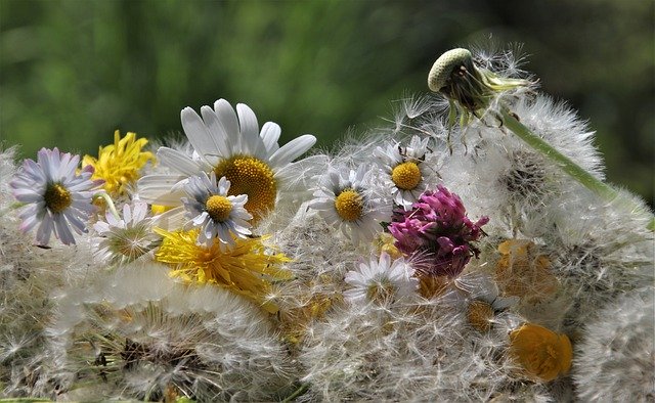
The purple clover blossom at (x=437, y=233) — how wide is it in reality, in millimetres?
approx. 23 millimetres
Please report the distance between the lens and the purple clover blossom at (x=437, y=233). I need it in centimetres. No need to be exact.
approx. 35 centimetres
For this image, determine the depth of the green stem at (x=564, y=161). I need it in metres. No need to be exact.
approx. 0.36 metres
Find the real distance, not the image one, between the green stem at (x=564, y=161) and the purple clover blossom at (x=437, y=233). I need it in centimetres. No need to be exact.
approx. 4 centimetres
